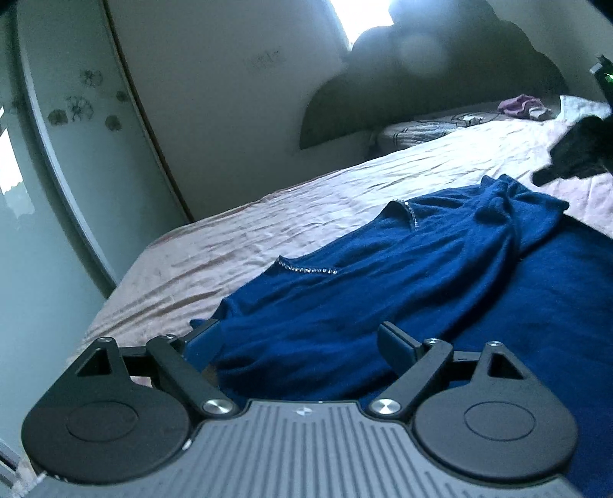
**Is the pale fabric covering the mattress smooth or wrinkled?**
The pale fabric is wrinkled.

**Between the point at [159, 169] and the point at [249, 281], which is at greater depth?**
the point at [159, 169]

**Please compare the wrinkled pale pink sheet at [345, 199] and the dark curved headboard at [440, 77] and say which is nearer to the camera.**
the wrinkled pale pink sheet

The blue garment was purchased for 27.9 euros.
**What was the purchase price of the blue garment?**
27.9 euros

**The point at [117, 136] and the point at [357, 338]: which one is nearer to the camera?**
the point at [357, 338]

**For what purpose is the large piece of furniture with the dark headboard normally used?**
Sleeping or resting

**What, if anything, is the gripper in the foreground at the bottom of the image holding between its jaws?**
The foreground gripper is not holding anything between its jaws.

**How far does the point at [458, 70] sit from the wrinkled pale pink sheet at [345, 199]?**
approx. 55.3 in

